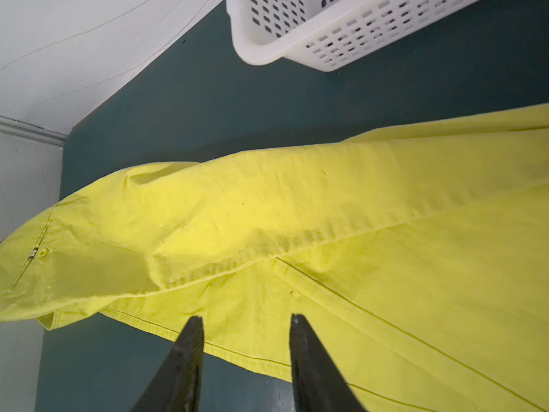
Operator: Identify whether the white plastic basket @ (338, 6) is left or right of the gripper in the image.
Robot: right
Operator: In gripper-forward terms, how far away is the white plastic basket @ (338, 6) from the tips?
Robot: 12.8 cm
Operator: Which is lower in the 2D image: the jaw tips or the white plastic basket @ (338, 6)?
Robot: the jaw tips
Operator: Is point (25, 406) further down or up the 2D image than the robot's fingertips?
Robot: down
